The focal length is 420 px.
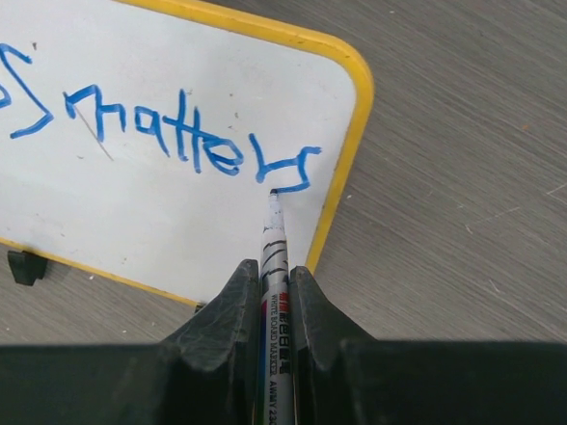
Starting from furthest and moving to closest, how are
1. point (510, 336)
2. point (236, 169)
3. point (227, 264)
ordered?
point (510, 336), point (227, 264), point (236, 169)

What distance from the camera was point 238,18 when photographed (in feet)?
0.469

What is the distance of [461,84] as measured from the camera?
0.330 m

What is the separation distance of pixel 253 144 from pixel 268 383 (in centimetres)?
10.6

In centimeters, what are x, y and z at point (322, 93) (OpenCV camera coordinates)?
(1.4, -4.3, 15.3)

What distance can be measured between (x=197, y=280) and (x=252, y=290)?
0.547 ft

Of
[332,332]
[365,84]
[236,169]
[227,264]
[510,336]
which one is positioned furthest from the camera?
[510,336]

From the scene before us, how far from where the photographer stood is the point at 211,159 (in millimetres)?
191

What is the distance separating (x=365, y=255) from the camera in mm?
322

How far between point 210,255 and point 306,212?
7.9cm

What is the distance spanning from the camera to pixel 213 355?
7.1 cm

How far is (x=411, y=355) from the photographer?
0.034m

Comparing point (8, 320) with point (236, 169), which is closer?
point (236, 169)

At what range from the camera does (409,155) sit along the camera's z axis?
1.071ft

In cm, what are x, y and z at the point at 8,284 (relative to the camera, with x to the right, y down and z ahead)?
(-21.8, 5.7, 32.6)

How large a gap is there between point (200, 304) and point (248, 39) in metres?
0.199

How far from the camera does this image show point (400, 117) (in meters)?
0.329

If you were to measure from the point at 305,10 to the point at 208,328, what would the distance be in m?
0.314

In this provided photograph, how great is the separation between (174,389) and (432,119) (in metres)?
0.326

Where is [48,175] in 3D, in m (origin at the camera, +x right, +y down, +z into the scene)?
(-0.134, -0.021, 0.238)

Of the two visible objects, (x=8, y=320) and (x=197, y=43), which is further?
(x=8, y=320)

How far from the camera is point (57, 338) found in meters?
0.322

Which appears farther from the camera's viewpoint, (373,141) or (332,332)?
(373,141)
